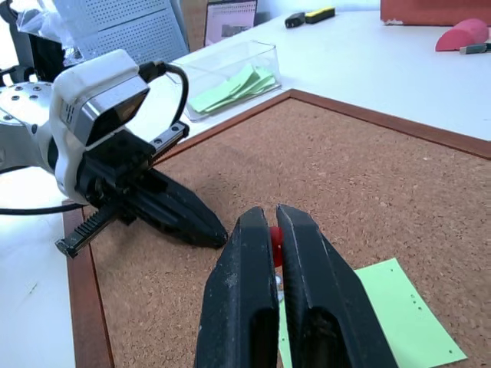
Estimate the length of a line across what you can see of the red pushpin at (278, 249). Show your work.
True size ≈ 1.1 cm
Edge pixels: (275, 226), (280, 265)
Size in pixels = √((280 - 275)² + (265 - 226)²) = 39 px
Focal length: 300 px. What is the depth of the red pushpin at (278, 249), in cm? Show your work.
Distance = focal length × true size / size in pixels = 300 × 1.1 / 39 = 8.5 cm
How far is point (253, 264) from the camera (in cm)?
6.8
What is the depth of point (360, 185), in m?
0.215
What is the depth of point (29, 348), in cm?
18.3
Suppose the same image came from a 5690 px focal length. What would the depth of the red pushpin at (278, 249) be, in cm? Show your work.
Distance = focal length × true size / size in pixels = 5690 × 1.1 / 39 = 160.5 cm
